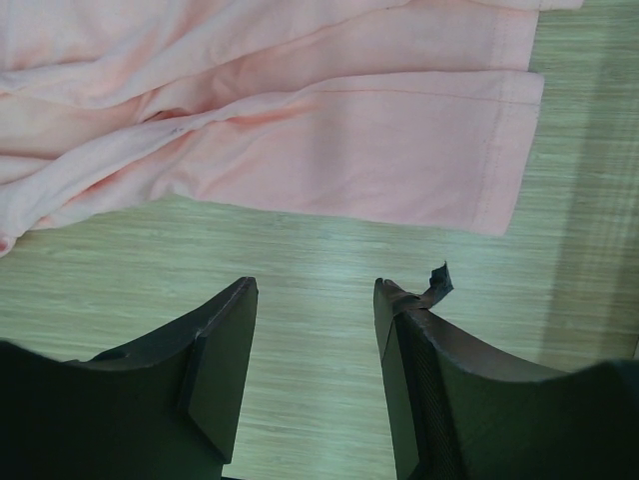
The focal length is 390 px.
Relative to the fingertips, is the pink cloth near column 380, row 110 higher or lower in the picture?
Higher.
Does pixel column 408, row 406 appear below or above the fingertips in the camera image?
Below.
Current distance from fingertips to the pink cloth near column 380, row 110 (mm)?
154 mm.
